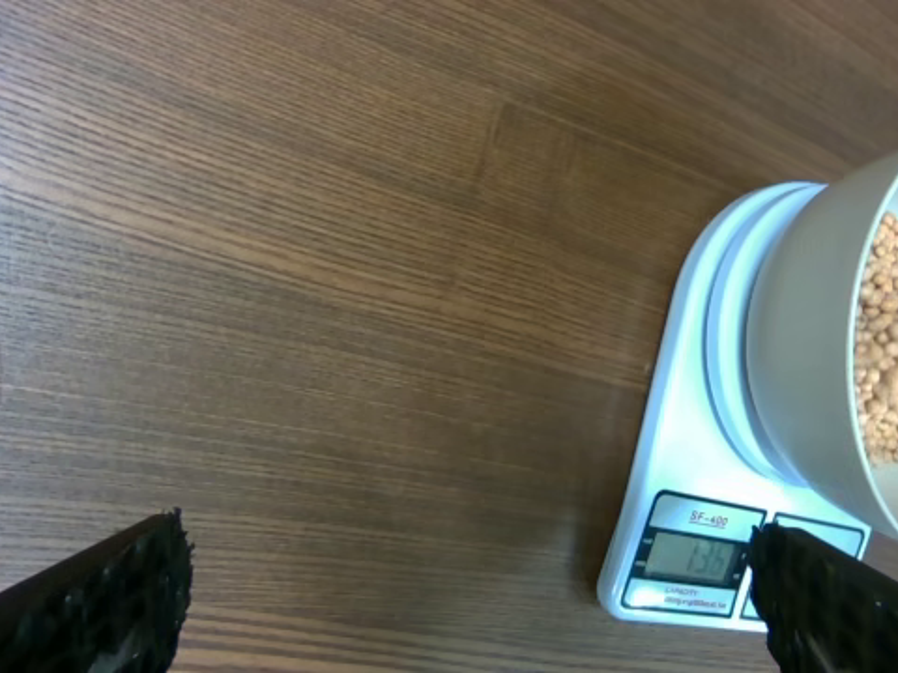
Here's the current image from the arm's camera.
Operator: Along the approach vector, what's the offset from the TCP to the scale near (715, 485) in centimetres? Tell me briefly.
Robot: Roughly 14.2 cm.
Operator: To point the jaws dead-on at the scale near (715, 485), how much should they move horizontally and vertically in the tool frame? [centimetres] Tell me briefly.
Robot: Go 10.2 cm right and 10.5 cm down.
